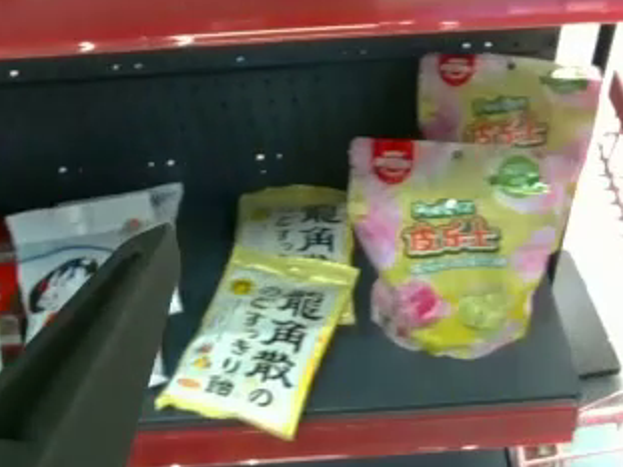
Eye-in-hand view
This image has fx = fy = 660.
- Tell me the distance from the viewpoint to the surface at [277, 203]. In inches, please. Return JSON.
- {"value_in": 29.3}
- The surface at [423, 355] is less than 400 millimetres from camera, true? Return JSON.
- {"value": false}
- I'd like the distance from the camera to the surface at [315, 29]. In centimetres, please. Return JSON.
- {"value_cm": 28.8}
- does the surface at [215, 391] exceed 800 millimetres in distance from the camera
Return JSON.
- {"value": false}
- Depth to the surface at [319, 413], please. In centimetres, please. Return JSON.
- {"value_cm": 58.3}
